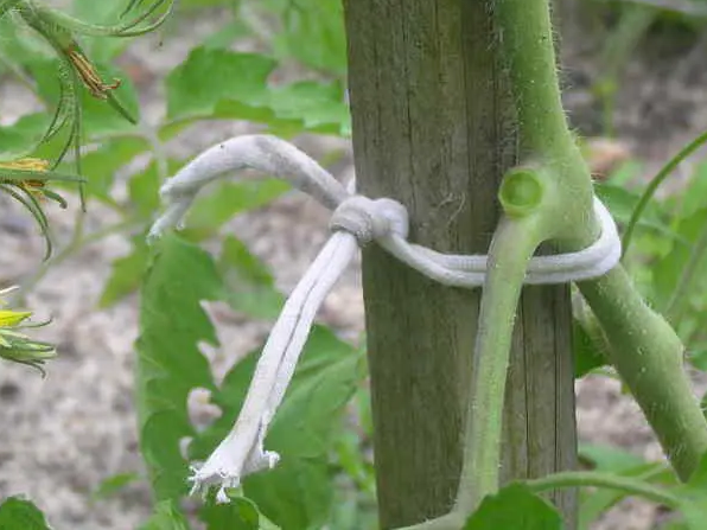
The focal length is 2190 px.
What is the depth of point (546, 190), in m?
0.447
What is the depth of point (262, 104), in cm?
57.4
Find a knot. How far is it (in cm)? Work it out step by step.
Location: (370, 218)
Opposite edges: (330, 216), (407, 221)
Size in the image = sqrt((407 - 330)^2 + (221 - 216)^2) = 77 px
Actual size ≈ 1.7 cm
Distance from the camera = focal length * actual size / size in the image = 2190 * 1.7 / 77 = 48.4 cm
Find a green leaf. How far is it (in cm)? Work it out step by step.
Location: (172, 357)
Opposite edges: (160, 497), (182, 241)
Size in the image = sqrt((182 - 160)^2 + (497 - 241)^2) = 257 px
Actual size ≈ 6.6 cm
Distance from the camera = focal length * actual size / size in the image = 2190 * 6.6 / 257 = 56.2 cm
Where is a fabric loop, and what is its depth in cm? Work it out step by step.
Location: (324, 274)
Opposite edges: (192, 470), (598, 199)
Size in the image = sqrt((598 - 192)^2 + (470 - 199)^2) = 488 px
Actual size ≈ 10.5 cm
Distance from the camera = focal length * actual size / size in the image = 2190 * 10.5 / 488 = 47.1 cm
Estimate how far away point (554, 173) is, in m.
0.450
